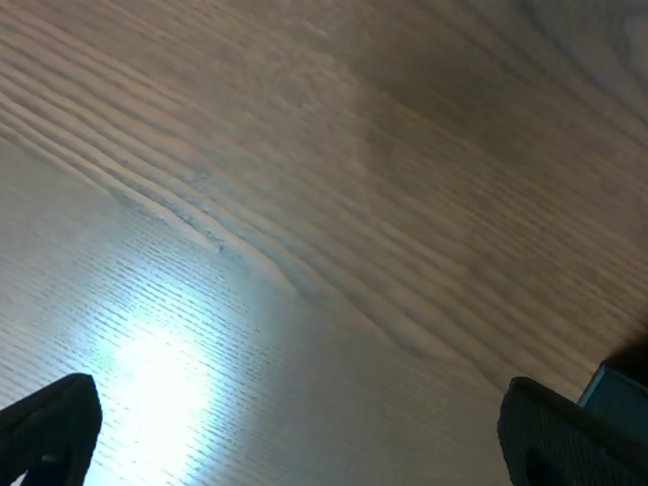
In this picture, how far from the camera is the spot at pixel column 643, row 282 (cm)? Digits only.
30.7
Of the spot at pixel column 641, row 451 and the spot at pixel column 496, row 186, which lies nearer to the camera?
spot at pixel column 641, row 451
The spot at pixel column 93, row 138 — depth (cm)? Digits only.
27.5
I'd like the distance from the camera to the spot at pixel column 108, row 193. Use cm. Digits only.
27.9
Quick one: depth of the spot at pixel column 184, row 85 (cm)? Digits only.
27.5
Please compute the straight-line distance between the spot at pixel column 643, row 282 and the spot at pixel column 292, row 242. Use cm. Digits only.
23.9
